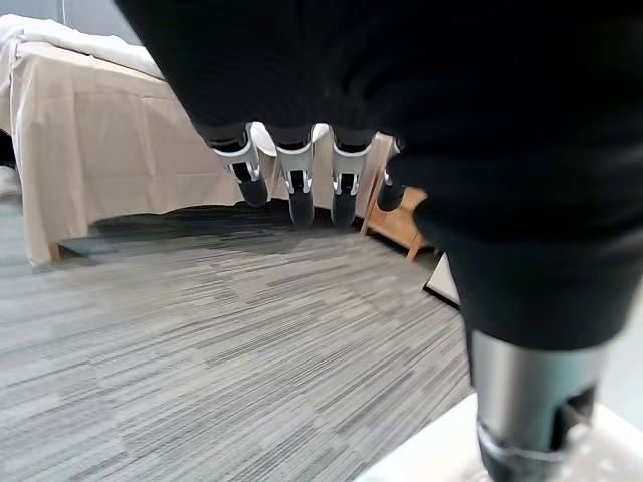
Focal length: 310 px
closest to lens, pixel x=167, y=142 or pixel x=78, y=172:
Pixel x=78, y=172.
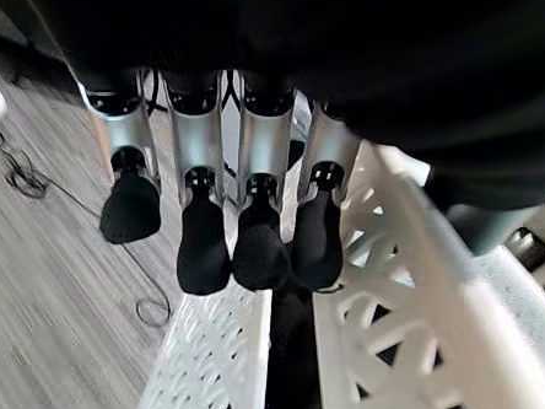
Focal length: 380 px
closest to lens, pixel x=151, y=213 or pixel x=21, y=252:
Pixel x=151, y=213.
